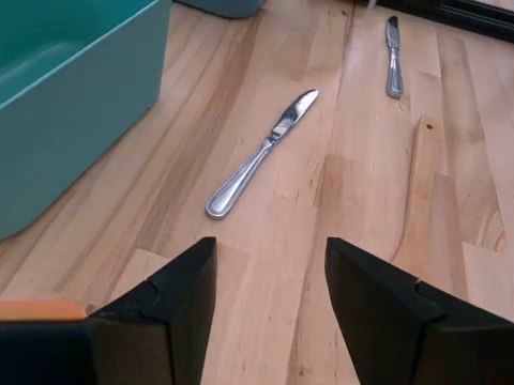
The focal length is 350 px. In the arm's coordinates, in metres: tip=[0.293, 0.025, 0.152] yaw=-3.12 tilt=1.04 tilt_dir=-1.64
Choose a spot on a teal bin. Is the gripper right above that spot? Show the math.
Teal bin: at (14, 107)
Where the gripper would land: (224, 369)
Gap right in the image ≈ -0.128 m
Gap up in the image ≈ 0.098 m
Image right, in the arm's axes = (cos(yaw), sin(yaw)) = (cos(-3.12), sin(-3.12)) = (-1.000, -0.022)
Image up, in the arm's axes = (-sin(yaw), cos(yaw)) = (0.022, -1.000)
Move = gap right × image right + gap up × image up = -0.128 × (-1.000, -0.022) + 0.098 × (0.022, -1.000) = (0.130, -0.095) m
Goal = tip + move = (0.293, 0.025) + (0.130, -0.095) = (0.423, -0.070) m
Length of the move = √(0.130² + (-0.095)²) = 0.161 m
Lined up (within 0.02 m)? 0.161 ≥ 0.02, so no
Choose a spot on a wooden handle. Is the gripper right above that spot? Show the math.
Wooden handle: at (419, 198)
Where the gripper would land: (224, 369)
Gap right in the image ≈ 0.185 m
Gap up in the image ≈ 0.157 m
Image right, in the arm's axes = (cos(yaw), sin(yaw)) = (cos(-3.12), sin(-3.12)) = (-1.000, -0.022)
Image up, in the arm's axes = (-sin(yaw), cos(yaw)) = (0.022, -1.000)
Move = gap right × image right + gap up × image up = 0.185 × (-1.000, -0.022) + 0.157 × (0.022, -1.000) = (-0.182, -0.161) m
Goal = tip + move = (0.293, 0.025) + (-0.182, -0.161) = (0.111, -0.136) m
Length of the move = √((-0.182)² + (-0.161)²) = 0.243 m
Lined up (within 0.02 m)? 0.243 ≥ 0.02, so no
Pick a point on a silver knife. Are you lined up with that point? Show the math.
Silver knife: at (245, 175)
Where the gripper would land: (224, 369)
Gap right in the image ≈ 0.013 m
Gap up in the image ≈ 0.161 m
Image right, in the arm's axes = (cos(yaw), sin(yaw)) = (cos(-3.12), sin(-3.12)) = (-1.000, -0.022)
Image up, in the arm's axes = (-sin(yaw), cos(yaw)) = (0.022, -1.000)
Move = gap right × image right + gap up × image up = 0.013 × (-1.000, -0.022) + 0.161 × (0.022, -1.000) = (-0.009, -0.161) m
Goal = tip + move = (0.293, 0.025) + (-0.009, -0.161) = (0.284, -0.136) m
Length of the move = √((-0.009)² + (-0.161)²) = 0.161 m
Lined up (within 0.02 m)? 0.161 ≥ 0.02, so no
